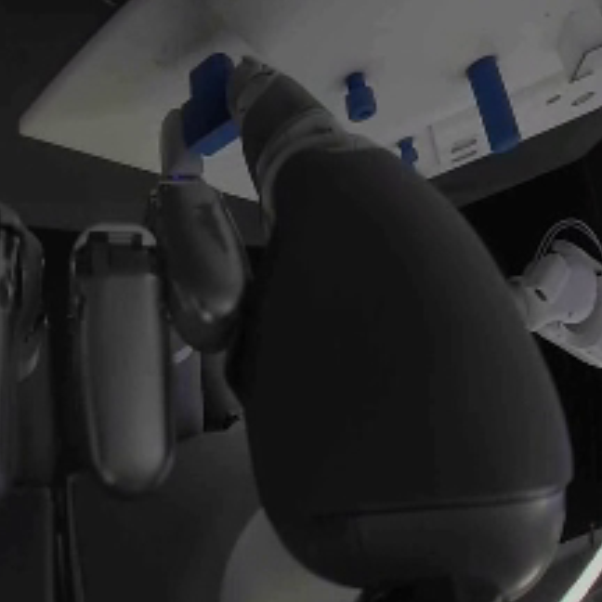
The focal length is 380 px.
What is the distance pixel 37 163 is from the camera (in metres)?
0.169

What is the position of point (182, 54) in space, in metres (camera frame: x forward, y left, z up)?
(0.124, 0.045, 0.075)

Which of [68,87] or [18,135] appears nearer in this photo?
[68,87]

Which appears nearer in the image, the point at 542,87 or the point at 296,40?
the point at 296,40

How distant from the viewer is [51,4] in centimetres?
8.6

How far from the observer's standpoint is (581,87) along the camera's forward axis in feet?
0.785

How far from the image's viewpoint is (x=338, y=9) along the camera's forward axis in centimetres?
10.3

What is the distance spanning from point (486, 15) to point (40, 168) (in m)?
0.238

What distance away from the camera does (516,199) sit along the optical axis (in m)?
1.488

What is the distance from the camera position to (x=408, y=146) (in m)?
0.277

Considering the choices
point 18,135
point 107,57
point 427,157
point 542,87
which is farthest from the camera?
point 427,157

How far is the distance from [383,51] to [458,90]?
0.241ft

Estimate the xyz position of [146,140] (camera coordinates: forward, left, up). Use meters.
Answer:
(0.176, 0.081, 0.066)

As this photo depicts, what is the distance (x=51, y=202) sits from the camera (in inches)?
8.70

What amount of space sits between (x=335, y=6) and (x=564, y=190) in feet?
5.611

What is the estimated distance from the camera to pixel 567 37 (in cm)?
16.5

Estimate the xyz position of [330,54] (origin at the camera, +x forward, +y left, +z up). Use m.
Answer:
(0.125, -0.012, 0.073)

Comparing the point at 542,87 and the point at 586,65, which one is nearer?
the point at 586,65

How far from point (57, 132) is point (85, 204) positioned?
0.108 m

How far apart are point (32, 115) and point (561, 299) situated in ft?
1.767

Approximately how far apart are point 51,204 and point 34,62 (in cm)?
14.2

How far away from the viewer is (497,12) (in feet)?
0.398

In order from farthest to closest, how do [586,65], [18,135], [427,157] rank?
[427,157] > [586,65] > [18,135]
